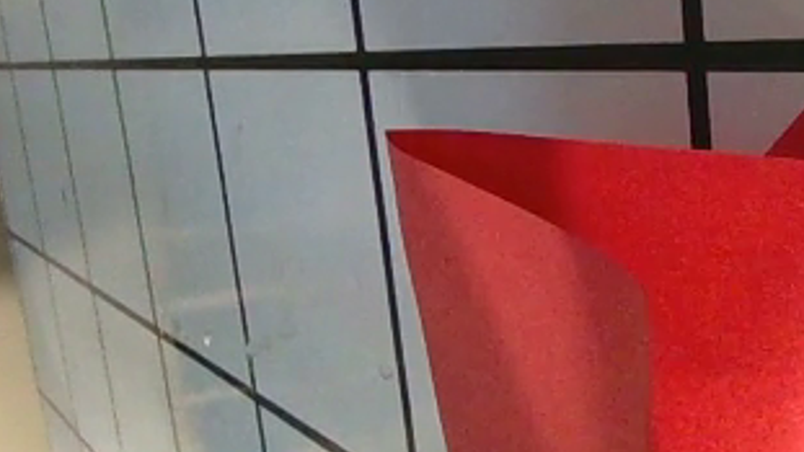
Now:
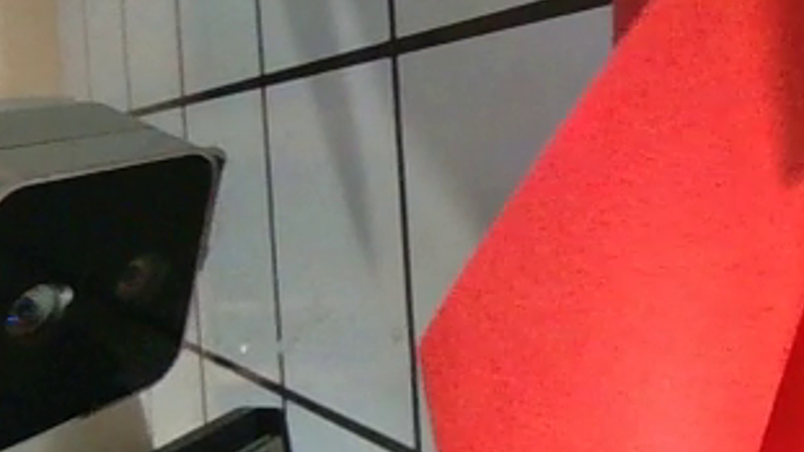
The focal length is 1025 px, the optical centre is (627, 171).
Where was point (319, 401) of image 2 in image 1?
[300, 417]
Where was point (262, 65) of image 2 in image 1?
[203, 44]
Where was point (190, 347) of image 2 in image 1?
[145, 324]
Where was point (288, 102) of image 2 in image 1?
[239, 92]
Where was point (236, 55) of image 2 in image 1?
[171, 26]
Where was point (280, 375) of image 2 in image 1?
[250, 378]
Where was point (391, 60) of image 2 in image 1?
[360, 73]
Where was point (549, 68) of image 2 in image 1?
[560, 126]
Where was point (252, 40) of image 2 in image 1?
[188, 13]
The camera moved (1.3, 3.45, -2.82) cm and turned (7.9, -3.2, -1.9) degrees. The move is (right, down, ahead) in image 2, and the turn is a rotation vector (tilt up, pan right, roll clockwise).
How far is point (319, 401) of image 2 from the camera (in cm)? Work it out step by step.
Match in image 1: (300, 417)
Lens distortion: small
Corrected for the turn = (300, 417) rotated by (-7.9, 3.2, 1.9) degrees = (339, 556)
Disparity in y = 556 − 401 = 155 px
Pixels from centre = 556 − 171 = 385 px
Depth = (focal length × move down − pixels from centre × move ahead) / disparity = (1025 × 3.45 − 385 × (-2.82)) / 155 = (3536.25 − (-1085.7)) / 155 = 4621.95 / 155 = 29.8 cm
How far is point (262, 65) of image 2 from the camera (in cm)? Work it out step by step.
Match in image 1: (203, 44)
Lens distortion: small
Corrected for the turn = (203, 44) rotated by (-7.9, 3.2, 1.9) degrees = (274, 175)
Disparity in y = 175 − 65 = 110 px
Pixels from centre = 175 − 171 = 4 px
Depth = (focal length × move down − pixels from centre × move ahead) / disparity = (1025 × 3.45 − 4 × (-2.82)) / 110 = (3536.25 − (-11.28)) / 110 = 3547.53 / 110 = 32.3 cm
